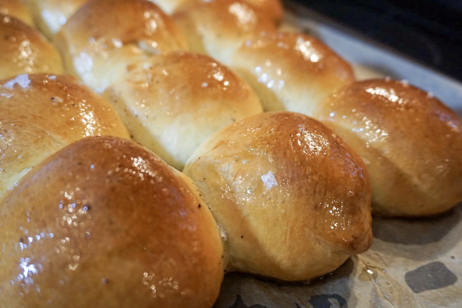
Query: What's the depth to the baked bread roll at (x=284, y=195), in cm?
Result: 20.6 cm
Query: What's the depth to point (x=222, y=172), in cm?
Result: 21.2 cm
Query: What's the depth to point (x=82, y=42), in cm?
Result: 27.4 cm
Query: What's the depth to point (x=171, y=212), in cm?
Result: 19.2 cm
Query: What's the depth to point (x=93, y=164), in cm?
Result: 19.1 cm
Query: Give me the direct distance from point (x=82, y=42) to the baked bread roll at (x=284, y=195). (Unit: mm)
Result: 130 mm
